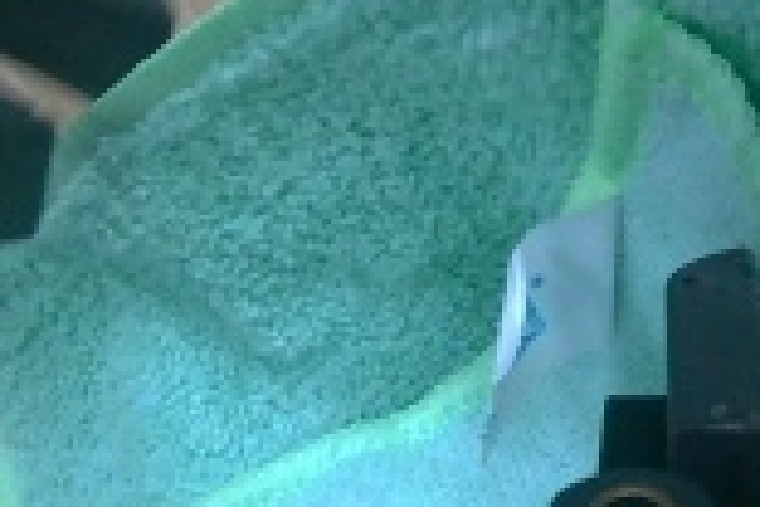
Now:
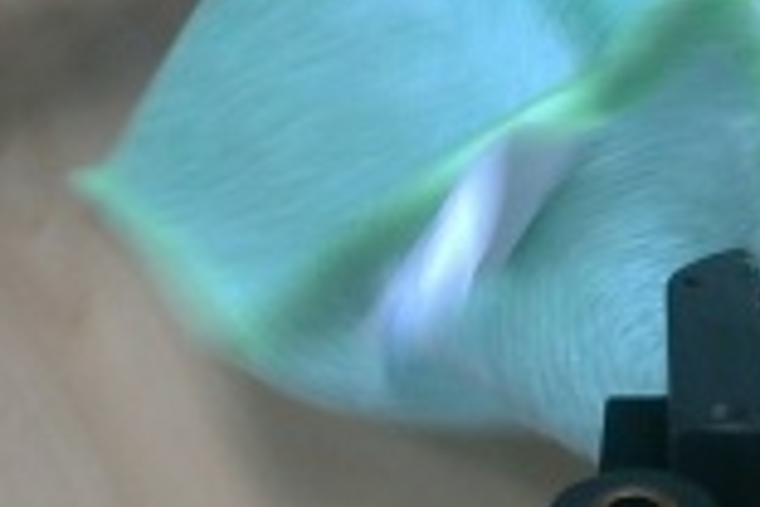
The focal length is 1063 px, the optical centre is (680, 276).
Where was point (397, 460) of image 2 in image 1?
out of view
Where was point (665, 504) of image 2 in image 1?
on the gripper
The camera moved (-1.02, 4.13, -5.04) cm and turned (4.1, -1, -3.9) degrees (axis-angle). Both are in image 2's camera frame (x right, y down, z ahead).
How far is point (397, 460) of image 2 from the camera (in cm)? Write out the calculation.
In image 1: out of view, so can't triangulate
Estimated depth: about 20.7 cm
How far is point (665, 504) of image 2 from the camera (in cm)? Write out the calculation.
In image 1: it moves with the camera, so can't triangulate
Estimated depth: about 7.0 cm
